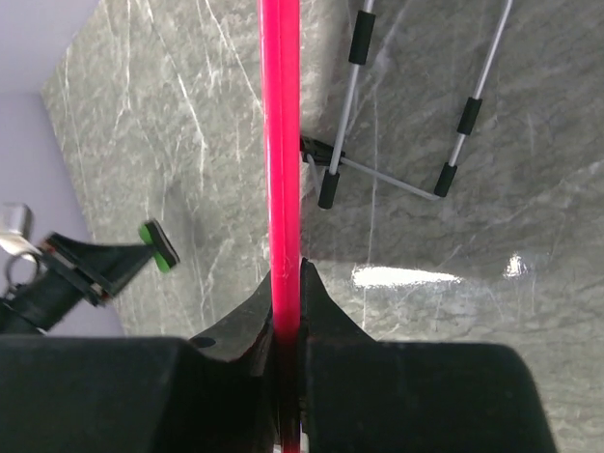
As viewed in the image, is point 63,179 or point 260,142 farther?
point 63,179

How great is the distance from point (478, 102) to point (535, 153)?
2.14 inches

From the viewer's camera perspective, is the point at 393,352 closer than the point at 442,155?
Yes

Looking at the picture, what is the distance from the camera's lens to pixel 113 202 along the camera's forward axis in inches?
27.42

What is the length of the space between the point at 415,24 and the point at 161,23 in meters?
0.345

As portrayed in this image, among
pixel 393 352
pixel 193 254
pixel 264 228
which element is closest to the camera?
pixel 393 352

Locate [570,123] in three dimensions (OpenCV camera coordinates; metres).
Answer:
(0.178, -0.069, 0.244)

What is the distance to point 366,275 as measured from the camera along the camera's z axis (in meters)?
0.382

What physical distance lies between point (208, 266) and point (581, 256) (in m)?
0.445

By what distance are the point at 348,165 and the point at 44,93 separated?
73.1 centimetres

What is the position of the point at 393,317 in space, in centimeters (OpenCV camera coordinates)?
(9.0, 9.0, 37.4)

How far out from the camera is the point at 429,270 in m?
0.336

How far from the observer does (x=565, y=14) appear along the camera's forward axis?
232 mm

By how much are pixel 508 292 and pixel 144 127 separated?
525 millimetres

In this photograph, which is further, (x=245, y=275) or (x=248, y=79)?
(x=245, y=275)

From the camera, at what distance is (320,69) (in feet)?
1.160

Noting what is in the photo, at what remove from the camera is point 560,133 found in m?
0.250

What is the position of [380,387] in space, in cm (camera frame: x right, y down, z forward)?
(0.6, 1.3, 3.1)

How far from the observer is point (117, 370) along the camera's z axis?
0.105 feet

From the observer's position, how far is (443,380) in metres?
0.030

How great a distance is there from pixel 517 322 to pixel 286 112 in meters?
0.307

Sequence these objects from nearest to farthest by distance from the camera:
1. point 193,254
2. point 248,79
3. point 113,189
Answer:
point 248,79
point 193,254
point 113,189

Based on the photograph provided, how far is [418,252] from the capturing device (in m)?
0.339
